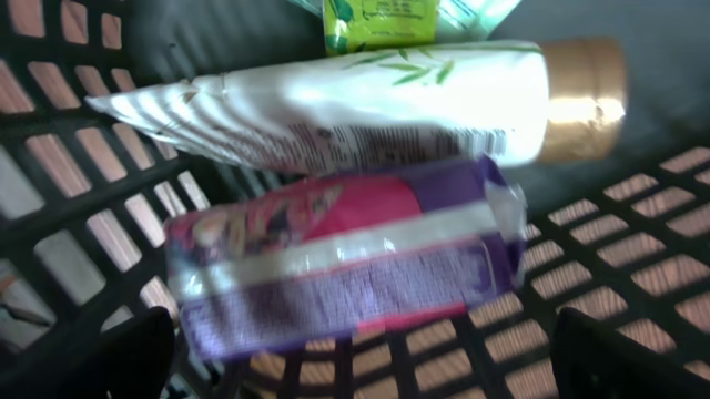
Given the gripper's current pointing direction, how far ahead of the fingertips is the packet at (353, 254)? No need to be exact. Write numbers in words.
One inch
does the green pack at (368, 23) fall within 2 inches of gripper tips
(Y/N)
N
